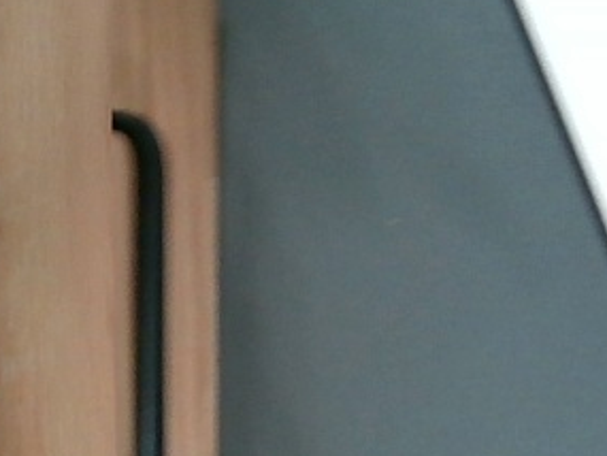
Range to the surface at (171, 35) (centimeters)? About 34.5cm from the camera.
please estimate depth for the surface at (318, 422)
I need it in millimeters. Somewhere near 401mm.
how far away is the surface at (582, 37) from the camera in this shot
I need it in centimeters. About 34.6cm from the camera.
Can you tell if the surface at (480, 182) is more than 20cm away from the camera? Yes.
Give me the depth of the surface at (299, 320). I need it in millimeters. Close to 399mm.
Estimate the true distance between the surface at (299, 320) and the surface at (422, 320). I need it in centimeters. ~6.0cm
